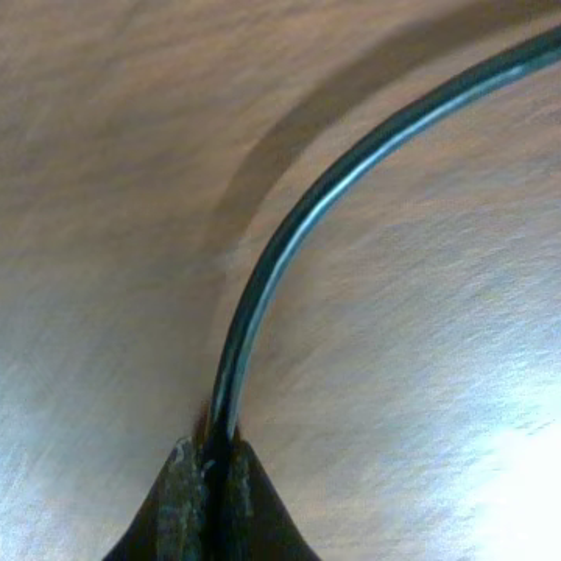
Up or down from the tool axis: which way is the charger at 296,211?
It's up.

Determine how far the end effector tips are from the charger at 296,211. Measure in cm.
The gap is 4.9 cm.

